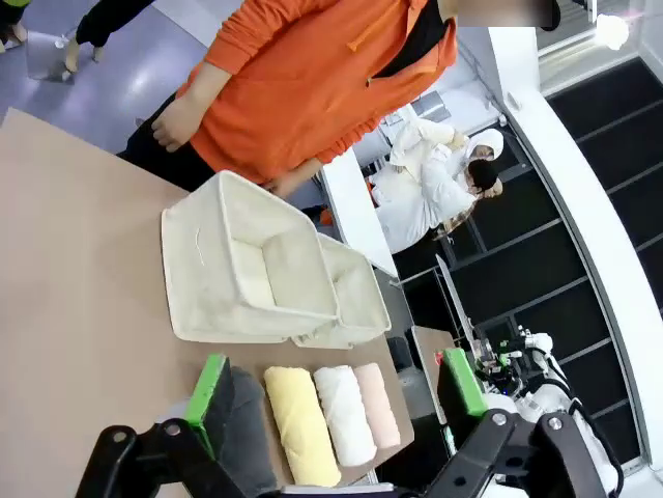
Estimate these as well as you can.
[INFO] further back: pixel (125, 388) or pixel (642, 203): pixel (642, 203)
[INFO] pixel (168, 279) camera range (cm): 52.1
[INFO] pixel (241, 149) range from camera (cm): 87.0
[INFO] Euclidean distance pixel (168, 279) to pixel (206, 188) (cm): 14.7
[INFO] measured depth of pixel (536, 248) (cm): 407.7
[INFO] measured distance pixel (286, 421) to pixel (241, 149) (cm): 62.2
